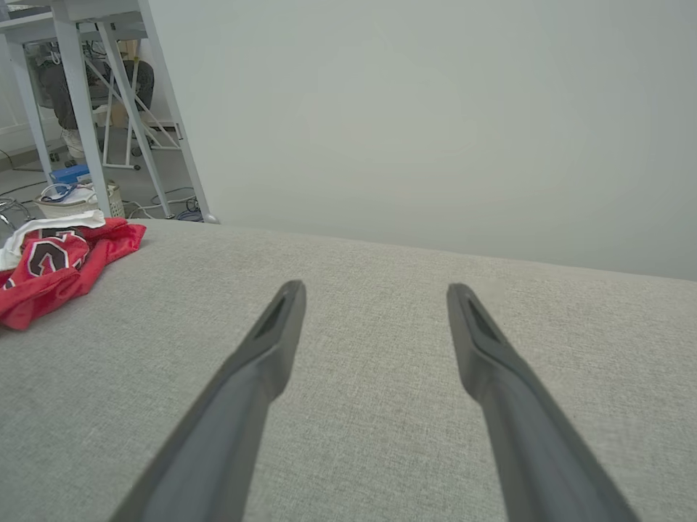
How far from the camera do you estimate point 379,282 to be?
0.367 metres

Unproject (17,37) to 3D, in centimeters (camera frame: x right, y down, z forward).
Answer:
(-132.2, -89.6, 138.5)

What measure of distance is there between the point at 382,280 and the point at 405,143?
32.9 centimetres

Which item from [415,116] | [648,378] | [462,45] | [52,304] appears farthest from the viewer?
[415,116]

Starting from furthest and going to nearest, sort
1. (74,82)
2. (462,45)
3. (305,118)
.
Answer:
1. (74,82)
2. (305,118)
3. (462,45)

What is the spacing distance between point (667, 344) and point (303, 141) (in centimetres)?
60.9

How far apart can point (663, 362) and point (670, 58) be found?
411 millimetres

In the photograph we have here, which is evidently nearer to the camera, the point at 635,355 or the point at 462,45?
the point at 635,355

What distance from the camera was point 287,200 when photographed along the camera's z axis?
0.764 metres

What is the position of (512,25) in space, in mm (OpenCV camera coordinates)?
(224, -322, 465)

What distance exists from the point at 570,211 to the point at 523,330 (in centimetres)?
36.4

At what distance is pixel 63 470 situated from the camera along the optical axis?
22.4 cm

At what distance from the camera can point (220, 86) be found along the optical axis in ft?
2.261

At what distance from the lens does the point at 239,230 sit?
1.718 ft

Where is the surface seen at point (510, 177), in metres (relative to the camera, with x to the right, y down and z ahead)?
(0.264, -0.135, 0.564)

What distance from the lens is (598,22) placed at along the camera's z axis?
42.8 cm

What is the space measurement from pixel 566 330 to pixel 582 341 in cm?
1.4

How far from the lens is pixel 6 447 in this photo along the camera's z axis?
0.241 meters

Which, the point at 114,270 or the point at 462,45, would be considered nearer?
the point at 114,270

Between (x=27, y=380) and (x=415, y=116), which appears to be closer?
(x=27, y=380)

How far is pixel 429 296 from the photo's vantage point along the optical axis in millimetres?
341

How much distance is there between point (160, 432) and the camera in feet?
0.781

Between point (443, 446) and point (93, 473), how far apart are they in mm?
217
